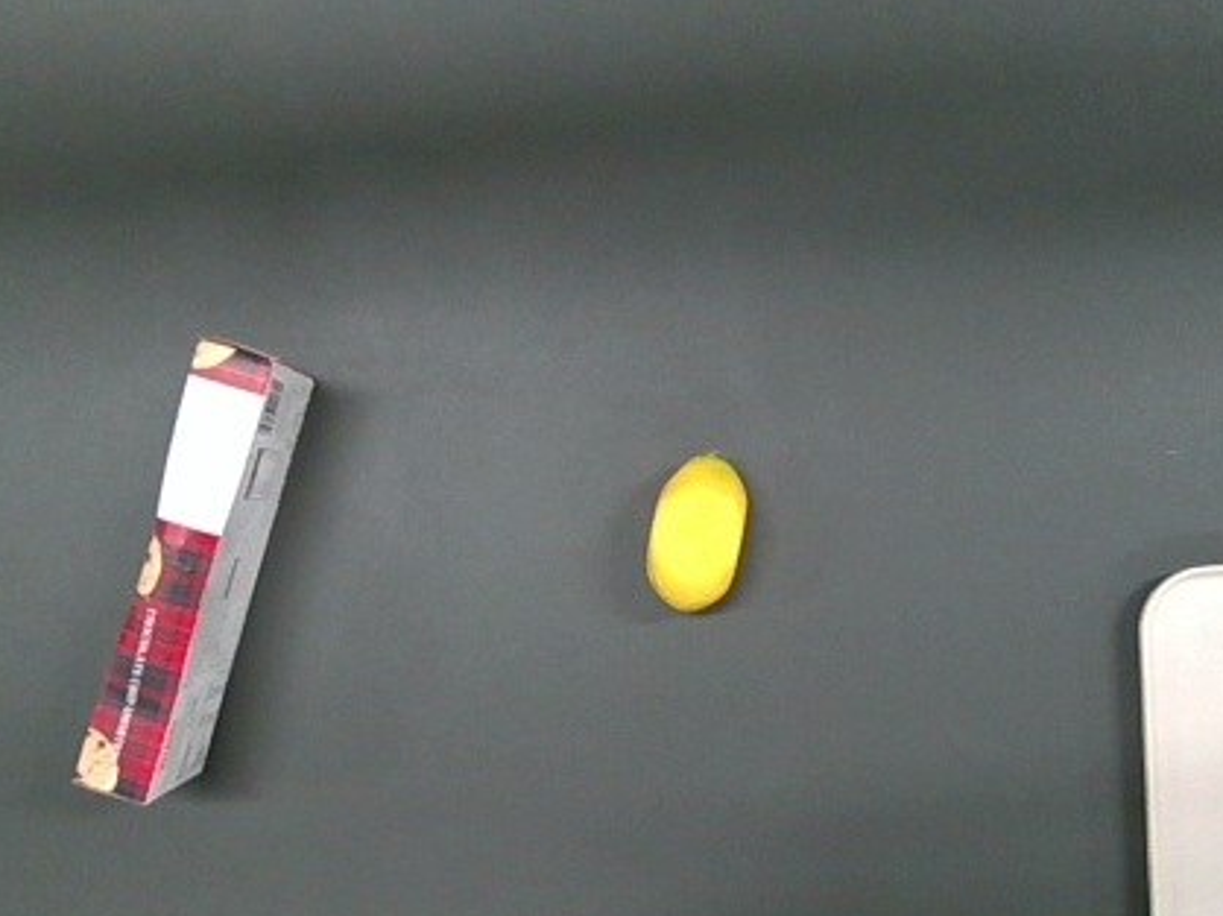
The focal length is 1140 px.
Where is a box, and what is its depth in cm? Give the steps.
Position in the image: (244, 399)
Edges: (130, 801), (258, 351)
Size in the image = √((258 - 130)² + (801 - 351)²) = 468 px
Actual size ≈ 23.5 cm
Distance = focal length × actual size / size in the image = 1140 × 23.5 / 468 = 57.2 cm
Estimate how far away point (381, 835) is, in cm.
65.8
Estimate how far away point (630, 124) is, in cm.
62.2
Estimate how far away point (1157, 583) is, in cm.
62.8
